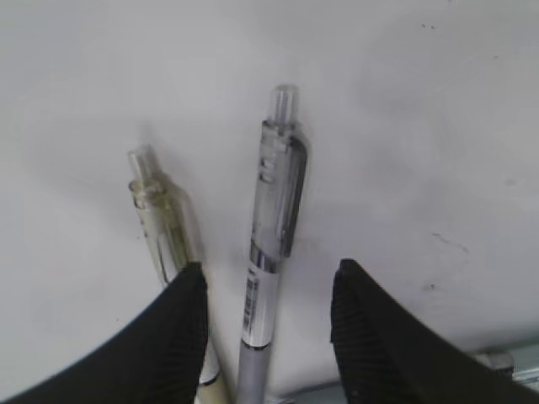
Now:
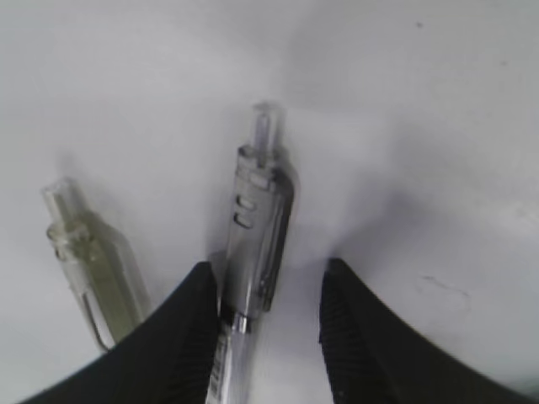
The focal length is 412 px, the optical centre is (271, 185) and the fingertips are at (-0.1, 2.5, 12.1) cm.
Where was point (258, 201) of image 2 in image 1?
[279, 163]
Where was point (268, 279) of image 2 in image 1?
[288, 230]
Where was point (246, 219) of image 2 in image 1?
[269, 177]
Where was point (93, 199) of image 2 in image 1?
[166, 163]
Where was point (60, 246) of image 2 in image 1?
[139, 197]
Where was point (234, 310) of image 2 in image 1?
[261, 254]
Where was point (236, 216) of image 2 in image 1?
[261, 175]
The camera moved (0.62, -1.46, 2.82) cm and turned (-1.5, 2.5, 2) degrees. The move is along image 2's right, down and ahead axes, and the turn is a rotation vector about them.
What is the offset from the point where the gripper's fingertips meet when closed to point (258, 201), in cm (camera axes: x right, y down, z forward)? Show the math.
Match in image 1: (279, 163)
Lens distortion: small
Corrected for the turn = (279, 163) rotated by (1.5, -2.5, -2) degrees = (260, 152)
Disparity in y = 152 − 201 = -49 px
Pixels from centre = 152 − 185 = -33 px
Depth = (focal length × move down − pixels from centre × move ahead) ÷ disparity = (412 × (-1.46) − (-33) × 2.82) ÷ (-49) = (-601.52 − (-93.06)) ÷ (-49) = -508.46 ÷ (-49) = 10.4 cm
Right of the camera = (x − centre x) × depth ÷ focal length = (258 − 271) × 10.4 ÷ 412 = -0.3 cm
Down from the camera = (y − centre y) × depth ÷ focal length = (201 − 185) × 10.4 ÷ 412 = 0.4 cm
Offset = (right, down, depth) − fingertips = (-0.3, 0.4, 10.4) − (-0.1, 2.5, 12.1) = (-0.2, -2.1, -1.7) cm
Between the fingers? no
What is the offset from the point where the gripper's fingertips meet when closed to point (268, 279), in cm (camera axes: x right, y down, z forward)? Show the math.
Match in image 1: (288, 230)
Lens distortion: small
Corrected for the turn = (288, 230) rotated by (1.5, -2.5, -2) degrees = (271, 219)
Disparity in y = 219 − 279 = -60 px
Pixels from centre = 219 − 185 = 34 px
Depth = (focal length × move down − pixels from centre × move ahead) ÷ disparity = (412 × (-1.46) − 34 × 2.82) ÷ (-60) = (-601.52 − 95.88) ÷ (-60) = -697.4 ÷ (-60) = 11.6 cm
Right of the camera = (x − centre x) × depth ÷ focal length = (268 − 271) × 11.6 ÷ 412 = -0.1 cm
Down from the camera = (y − centre y) × depth ÷ focal length = (279 − 185) × 11.6 ÷ 412 = 2.6 cm
Offset = (right, down, depth) − fingertips = (-0.1, 2.6, 11.6) − (-0.1, 2.5, 12.1) = (0.0, 0.1, -0.5) cm
Between the fingers? yes
